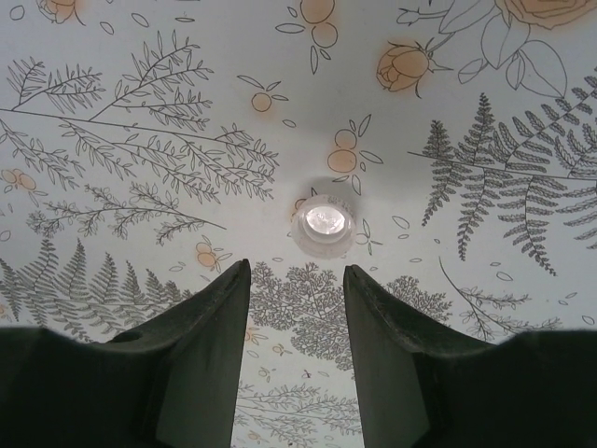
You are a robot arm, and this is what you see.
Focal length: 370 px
What's the distance between the pale cap at 323,224 and the surface at 490,44, in mm? No need to be exact. Use a full sentence.
=> The surface at 490,44 lies at a distance from the pale cap at 323,224 of about 99 mm.
What's the length of the vector from the surface at 288,385 to the surface at 24,162, in mm? No need to be exact. Use a full sentence.
=> A straight line from the surface at 288,385 to the surface at 24,162 would be 208 mm long.
How far does the pale cap at 323,224 lie from the point of view of this shot, in mm? No need to be exact. Use a full sentence.
=> Relative to the camera, the pale cap at 323,224 sits at a depth of 179 mm.
Quick check: how far is the surface at 336,104 from the surface at 25,180, in mm? No need to be exact. Use a full sentence.
=> The distance separating the surface at 336,104 and the surface at 25,180 is roughly 172 mm.
